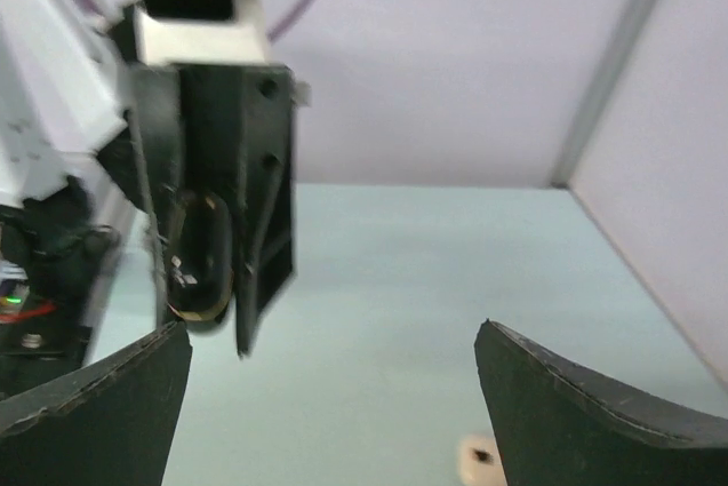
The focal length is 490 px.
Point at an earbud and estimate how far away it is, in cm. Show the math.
Position in the image: (200, 221)
Opposite edges: (198, 193), (198, 328)
Size in pixels = 328 − 193 = 135 px
Real size ≈ 4.9 cm
Depth = focal length × real size / size in pixels = 490 × 4.9 / 135 = 17.8 cm
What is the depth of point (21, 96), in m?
0.42
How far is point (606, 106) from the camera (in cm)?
79.0
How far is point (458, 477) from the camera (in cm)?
45.4
